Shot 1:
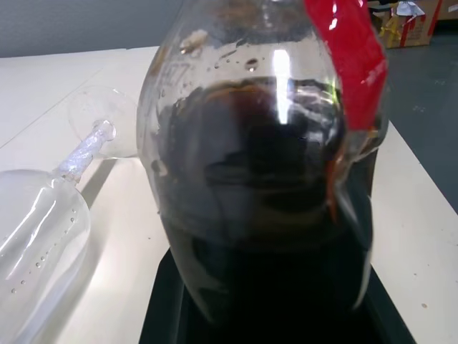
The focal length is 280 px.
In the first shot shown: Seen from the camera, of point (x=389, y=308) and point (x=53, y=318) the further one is point (x=53, y=318).
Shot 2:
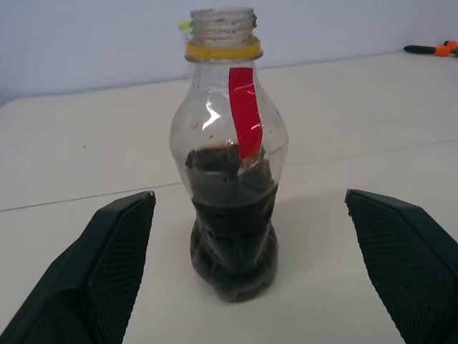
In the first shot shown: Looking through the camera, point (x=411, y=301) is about 15.2cm away.
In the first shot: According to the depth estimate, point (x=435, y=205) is 20.2cm from the camera.
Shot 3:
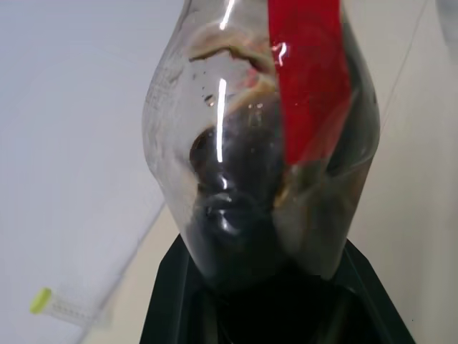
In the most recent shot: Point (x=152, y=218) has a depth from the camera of 60.5cm.
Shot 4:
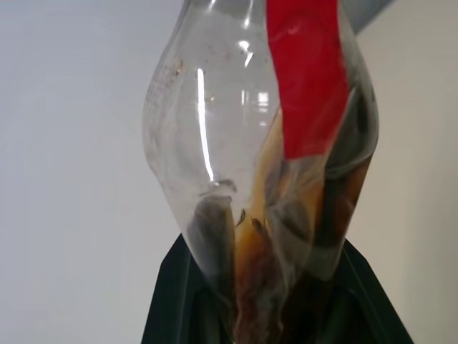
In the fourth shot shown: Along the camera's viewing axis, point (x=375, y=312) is 6.1cm out.
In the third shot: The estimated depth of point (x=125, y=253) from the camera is 57.8cm.
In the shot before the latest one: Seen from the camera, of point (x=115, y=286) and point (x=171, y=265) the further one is point (x=115, y=286).
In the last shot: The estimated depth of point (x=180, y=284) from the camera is 6.4cm.
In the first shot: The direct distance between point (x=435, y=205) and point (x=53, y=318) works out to 26.2cm.
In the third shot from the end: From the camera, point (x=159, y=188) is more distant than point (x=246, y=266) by 12.3cm.
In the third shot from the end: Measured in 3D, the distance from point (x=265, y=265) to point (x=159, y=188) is 15.4cm.
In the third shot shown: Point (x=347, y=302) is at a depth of 6.4cm.
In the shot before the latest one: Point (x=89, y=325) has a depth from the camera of 53.1cm.
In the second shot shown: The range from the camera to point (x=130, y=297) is 7.6cm.
